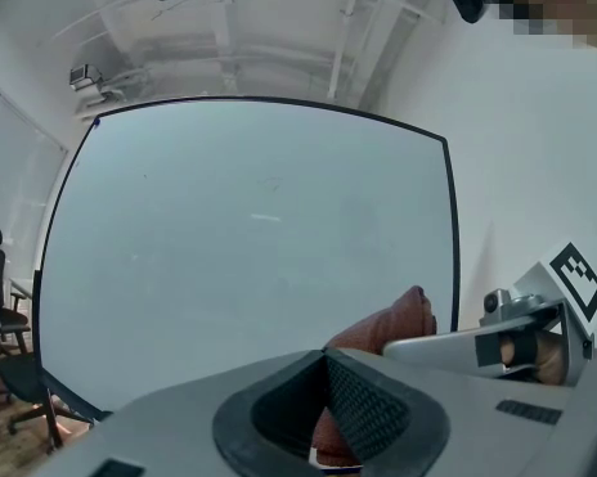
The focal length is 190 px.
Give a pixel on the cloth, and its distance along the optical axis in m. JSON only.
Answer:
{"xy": [389, 322], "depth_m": 0.122}

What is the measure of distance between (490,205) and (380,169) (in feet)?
1.781

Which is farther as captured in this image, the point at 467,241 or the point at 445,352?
the point at 467,241

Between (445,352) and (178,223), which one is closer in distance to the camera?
(445,352)

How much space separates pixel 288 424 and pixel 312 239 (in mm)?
333

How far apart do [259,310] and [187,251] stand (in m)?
0.193

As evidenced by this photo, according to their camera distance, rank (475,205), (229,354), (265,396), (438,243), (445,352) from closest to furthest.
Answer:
(265,396), (445,352), (229,354), (438,243), (475,205)

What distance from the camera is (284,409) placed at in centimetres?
6.5

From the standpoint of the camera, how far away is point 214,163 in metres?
0.427

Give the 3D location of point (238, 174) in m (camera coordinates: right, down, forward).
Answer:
(-0.133, -0.143, 0.420)

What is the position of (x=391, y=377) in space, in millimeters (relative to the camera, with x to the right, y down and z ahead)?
(38, 57, 63)

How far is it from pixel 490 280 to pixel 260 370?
810 millimetres

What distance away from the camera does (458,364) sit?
7.8cm

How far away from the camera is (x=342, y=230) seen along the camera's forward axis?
392mm

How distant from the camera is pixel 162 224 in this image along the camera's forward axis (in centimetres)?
39.2

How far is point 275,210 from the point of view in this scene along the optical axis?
0.400 metres

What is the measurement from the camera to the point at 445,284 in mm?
365

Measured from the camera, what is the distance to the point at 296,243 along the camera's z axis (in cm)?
38.4
